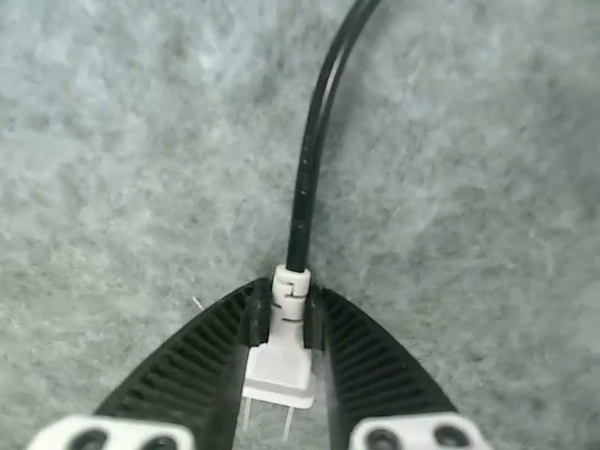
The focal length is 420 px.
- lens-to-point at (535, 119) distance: 10.5 cm
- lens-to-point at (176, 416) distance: 7.9 cm
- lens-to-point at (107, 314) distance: 13.1 cm
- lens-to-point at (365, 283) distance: 12.4 cm
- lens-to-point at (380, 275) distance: 12.3 cm
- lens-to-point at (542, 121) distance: 10.6 cm
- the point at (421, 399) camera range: 8.3 cm
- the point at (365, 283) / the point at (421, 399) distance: 4.4 cm
